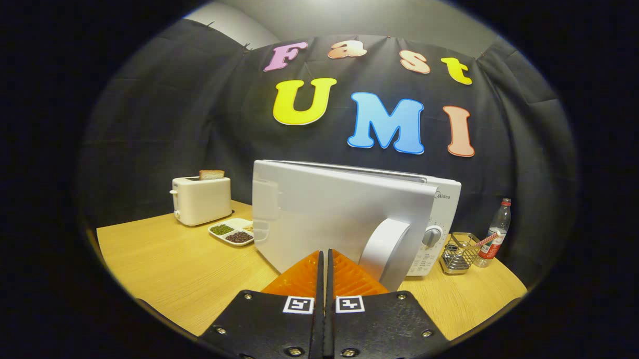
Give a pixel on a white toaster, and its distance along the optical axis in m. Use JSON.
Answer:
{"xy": [201, 199], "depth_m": 0.457}

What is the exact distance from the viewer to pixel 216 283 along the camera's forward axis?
20.5cm

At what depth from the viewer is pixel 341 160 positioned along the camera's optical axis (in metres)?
0.709

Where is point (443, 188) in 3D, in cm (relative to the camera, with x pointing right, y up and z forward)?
(20.5, -1.6, 23.0)

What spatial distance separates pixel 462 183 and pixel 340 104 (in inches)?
27.46

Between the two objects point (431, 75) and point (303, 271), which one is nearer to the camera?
point (303, 271)

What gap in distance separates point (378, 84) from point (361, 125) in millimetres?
283

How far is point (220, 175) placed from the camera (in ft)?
1.789

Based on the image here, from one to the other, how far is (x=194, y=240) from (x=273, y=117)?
0.720 metres

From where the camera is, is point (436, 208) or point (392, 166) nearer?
point (436, 208)

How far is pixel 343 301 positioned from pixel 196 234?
506 mm

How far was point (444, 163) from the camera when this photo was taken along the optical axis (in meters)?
0.593

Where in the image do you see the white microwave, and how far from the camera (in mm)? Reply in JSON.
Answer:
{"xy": [443, 198], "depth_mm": 231}

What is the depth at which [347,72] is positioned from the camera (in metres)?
0.716

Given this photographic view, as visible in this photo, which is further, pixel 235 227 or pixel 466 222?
pixel 466 222

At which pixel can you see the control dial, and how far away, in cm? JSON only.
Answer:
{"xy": [433, 236], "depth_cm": 23.3}

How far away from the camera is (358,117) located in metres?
0.693

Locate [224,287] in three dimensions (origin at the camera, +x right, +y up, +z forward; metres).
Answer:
(-0.166, -0.208, 0.200)

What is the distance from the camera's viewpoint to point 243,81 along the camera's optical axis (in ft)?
2.901

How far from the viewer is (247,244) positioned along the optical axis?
37.7 cm

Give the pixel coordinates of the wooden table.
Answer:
[168,266]

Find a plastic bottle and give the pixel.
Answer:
[496,226]

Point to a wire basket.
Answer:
[459,254]
